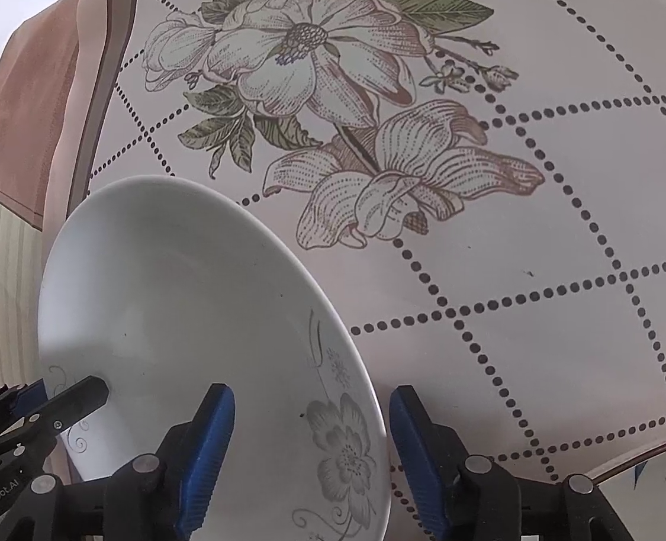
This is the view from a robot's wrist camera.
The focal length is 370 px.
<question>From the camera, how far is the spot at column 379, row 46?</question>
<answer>11.4 cm.</answer>
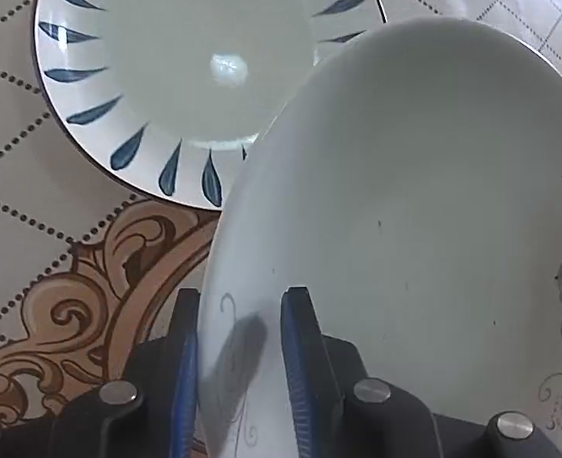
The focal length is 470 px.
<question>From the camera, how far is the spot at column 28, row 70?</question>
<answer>19.0 cm.</answer>
